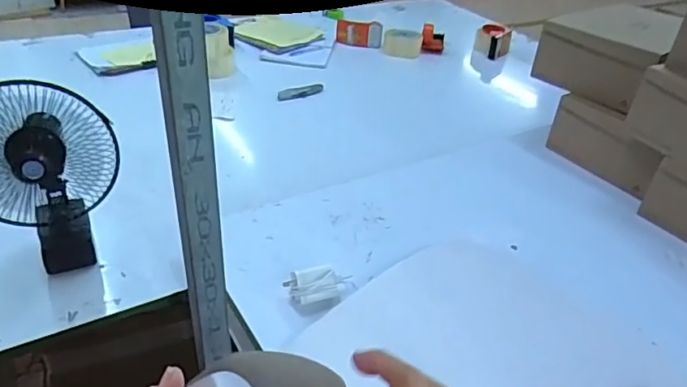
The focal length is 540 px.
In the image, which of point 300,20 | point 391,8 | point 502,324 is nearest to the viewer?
point 502,324

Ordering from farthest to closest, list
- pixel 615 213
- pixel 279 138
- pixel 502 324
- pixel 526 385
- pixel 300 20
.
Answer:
pixel 300 20, pixel 279 138, pixel 615 213, pixel 502 324, pixel 526 385

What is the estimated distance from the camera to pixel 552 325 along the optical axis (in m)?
0.756

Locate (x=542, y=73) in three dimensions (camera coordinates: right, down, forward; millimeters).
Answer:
(450, -271, 1218)

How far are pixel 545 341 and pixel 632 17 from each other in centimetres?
94.1

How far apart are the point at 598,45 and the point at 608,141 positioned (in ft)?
0.656

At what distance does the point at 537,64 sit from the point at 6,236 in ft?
3.707

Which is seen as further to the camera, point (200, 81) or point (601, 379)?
point (601, 379)

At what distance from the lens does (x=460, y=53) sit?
1.814 meters

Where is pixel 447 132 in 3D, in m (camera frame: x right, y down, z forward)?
(0.245, -0.143, 1.272)

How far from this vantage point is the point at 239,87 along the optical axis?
144.4 cm

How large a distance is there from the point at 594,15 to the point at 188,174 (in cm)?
132.3

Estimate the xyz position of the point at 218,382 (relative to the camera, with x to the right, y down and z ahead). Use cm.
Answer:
(-6.3, 9.5, 27.1)

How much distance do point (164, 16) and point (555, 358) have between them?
0.619 metres

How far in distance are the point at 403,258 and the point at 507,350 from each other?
221 mm

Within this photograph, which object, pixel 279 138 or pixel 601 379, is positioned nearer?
pixel 601 379

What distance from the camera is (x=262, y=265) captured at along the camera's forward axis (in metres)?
0.828

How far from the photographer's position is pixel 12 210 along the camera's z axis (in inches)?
30.84

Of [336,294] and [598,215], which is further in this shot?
[598,215]

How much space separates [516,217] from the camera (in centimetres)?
103.2

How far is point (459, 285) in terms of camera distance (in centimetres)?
81.6

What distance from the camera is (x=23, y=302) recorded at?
31.06 inches

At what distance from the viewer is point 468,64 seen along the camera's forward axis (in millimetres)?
1806
